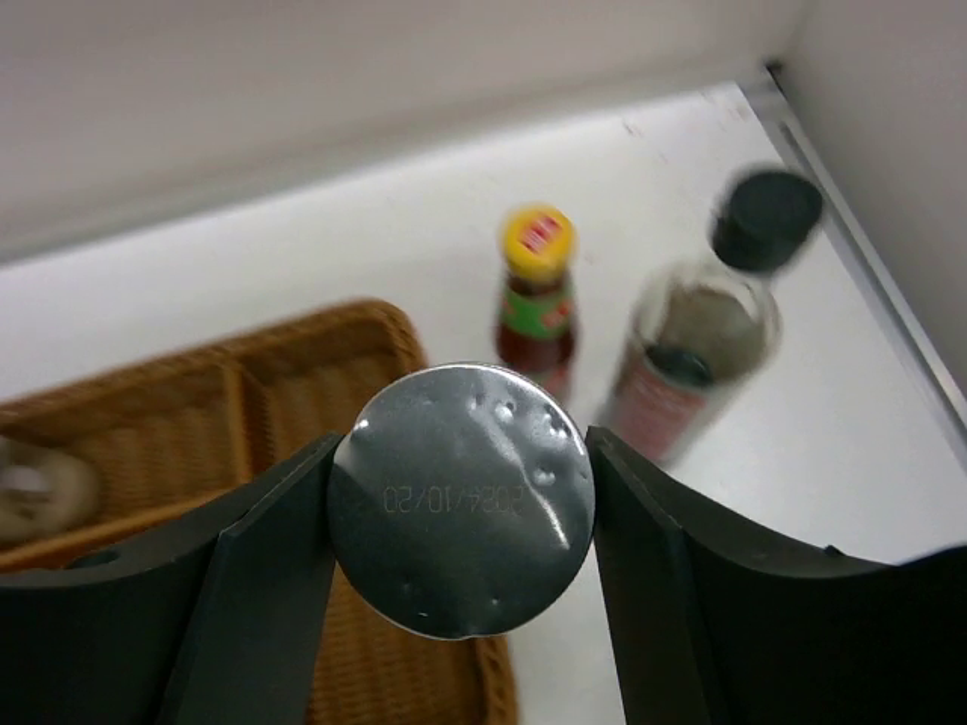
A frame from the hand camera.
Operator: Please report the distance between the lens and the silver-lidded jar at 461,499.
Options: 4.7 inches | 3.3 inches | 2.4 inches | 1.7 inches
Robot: 4.7 inches
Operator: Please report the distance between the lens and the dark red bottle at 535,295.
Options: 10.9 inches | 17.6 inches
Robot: 10.9 inches
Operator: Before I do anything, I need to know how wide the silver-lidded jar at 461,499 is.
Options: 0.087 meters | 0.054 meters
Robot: 0.054 meters
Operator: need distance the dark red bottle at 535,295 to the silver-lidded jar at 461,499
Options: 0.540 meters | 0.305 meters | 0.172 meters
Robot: 0.172 meters
